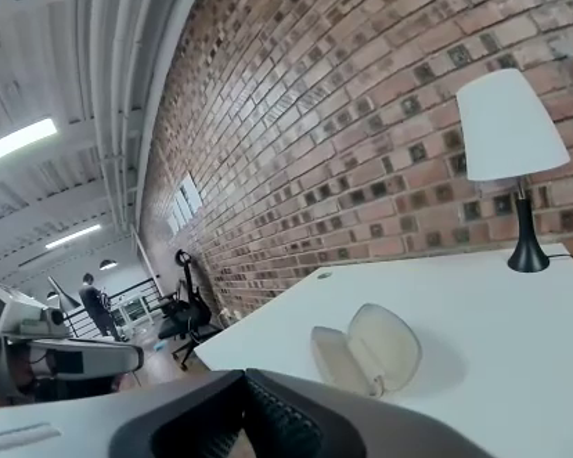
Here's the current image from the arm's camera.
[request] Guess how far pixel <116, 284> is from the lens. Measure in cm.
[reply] About 314.2 centimetres.
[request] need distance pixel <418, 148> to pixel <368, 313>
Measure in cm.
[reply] About 46.1 centimetres.
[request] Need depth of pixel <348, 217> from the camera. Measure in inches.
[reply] About 29.3 inches.
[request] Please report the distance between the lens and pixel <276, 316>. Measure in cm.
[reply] About 55.2 centimetres.
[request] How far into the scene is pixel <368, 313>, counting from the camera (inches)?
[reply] About 12.9 inches.
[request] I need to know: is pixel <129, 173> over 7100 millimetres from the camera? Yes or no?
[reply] No.
